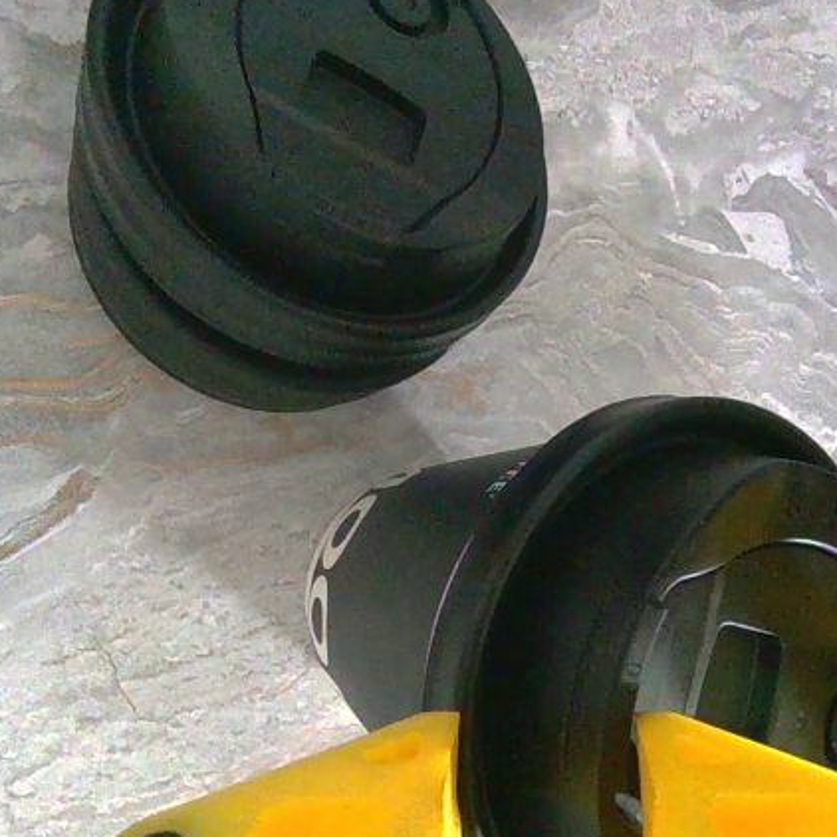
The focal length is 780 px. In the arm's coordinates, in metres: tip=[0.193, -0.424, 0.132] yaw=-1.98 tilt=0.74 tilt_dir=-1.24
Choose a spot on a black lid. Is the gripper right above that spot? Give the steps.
Black lid: at (312, 163)
Going straight down, the gripper lands at: (546, 760)
Gap right in the image ≈ -0.014 m
Gap up in the image ≈ 0.085 m
Image right, in the arm's axes = (cos(yaw), sin(yaw)) = (cos(-1.98), sin(-1.98)) = (-0.398, -0.917)
Image up, in the arm's axes = (-sin(yaw), cos(yaw)) = (0.917, -0.398)
Move = gap right · image right + gap up · image up = -0.014 · (-0.398, -0.917) + 0.085 · (0.917, -0.398) = (0.084, -0.021) m
New position = tip + move = (0.193, -0.424) + (0.084, -0.021) = (0.277, -0.445) m
Length of the move = √(0.084² + (-0.021)²) = 0.087 m
Lined up (within 0.02 m)? 0.087 ≥ 0.02, so no
